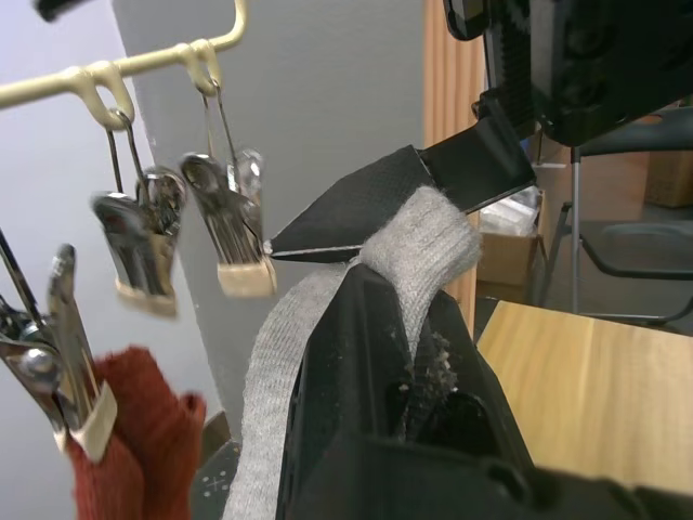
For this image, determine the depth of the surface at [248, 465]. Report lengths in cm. ~10 cm
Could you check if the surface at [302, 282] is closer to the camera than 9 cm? no
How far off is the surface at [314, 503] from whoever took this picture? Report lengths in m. ~0.05 m
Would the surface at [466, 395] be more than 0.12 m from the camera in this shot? no
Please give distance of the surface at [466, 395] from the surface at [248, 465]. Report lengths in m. ~0.06 m
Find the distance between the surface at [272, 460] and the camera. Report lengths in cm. ~9 cm
